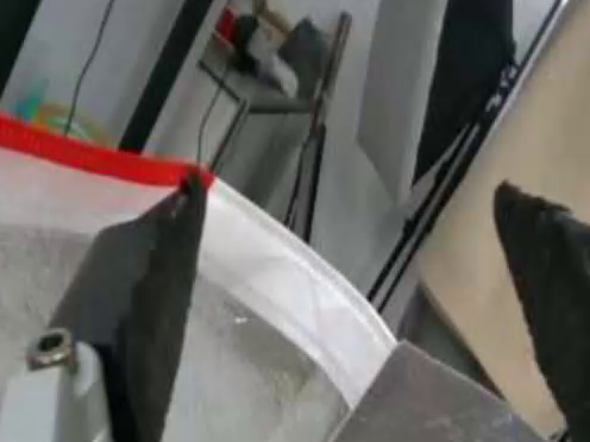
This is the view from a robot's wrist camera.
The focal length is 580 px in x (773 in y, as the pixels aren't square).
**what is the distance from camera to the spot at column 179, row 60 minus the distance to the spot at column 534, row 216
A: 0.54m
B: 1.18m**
B

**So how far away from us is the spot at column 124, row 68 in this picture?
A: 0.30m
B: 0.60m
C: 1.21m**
C

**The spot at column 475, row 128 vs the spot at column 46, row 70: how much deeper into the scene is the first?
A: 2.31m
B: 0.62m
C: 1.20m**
B

